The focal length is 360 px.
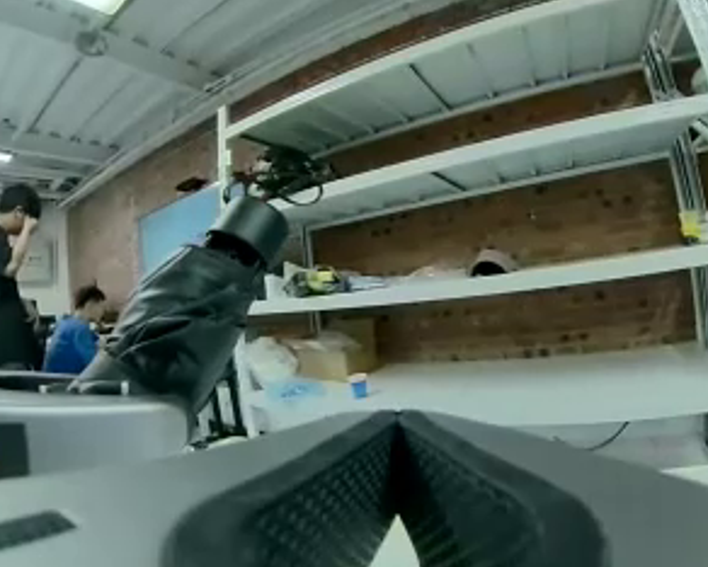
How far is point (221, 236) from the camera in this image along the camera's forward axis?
193mm

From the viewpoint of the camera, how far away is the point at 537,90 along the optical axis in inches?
55.23

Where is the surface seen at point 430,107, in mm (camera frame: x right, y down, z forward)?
(359, -854, 1620)

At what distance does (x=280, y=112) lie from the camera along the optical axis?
147.7 centimetres

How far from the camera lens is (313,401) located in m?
1.454

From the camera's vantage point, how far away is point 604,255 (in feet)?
4.496

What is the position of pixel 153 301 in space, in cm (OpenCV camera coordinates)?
(-9.6, 1.0, 17.0)

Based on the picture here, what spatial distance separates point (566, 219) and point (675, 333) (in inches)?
27.80

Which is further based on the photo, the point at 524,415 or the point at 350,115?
the point at 350,115

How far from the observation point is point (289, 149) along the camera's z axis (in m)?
1.652

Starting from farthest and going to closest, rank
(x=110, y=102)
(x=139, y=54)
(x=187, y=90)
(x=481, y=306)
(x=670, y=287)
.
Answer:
(x=110, y=102)
(x=187, y=90)
(x=139, y=54)
(x=481, y=306)
(x=670, y=287)

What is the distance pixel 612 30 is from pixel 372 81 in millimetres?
948

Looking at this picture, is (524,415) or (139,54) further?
(139,54)

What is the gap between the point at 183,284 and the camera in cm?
17.3

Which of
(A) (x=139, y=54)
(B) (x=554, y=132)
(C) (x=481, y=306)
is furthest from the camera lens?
(A) (x=139, y=54)

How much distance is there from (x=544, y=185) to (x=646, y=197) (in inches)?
18.18

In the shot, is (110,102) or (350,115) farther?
(110,102)

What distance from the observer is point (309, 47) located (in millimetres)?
2006

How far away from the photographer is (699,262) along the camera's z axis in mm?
726

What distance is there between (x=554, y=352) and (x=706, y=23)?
1422 mm

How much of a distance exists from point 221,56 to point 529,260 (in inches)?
104.69

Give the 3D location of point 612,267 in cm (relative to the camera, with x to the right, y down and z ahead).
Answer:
(70.7, -2.9, 85.9)

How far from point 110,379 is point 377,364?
1.875 meters
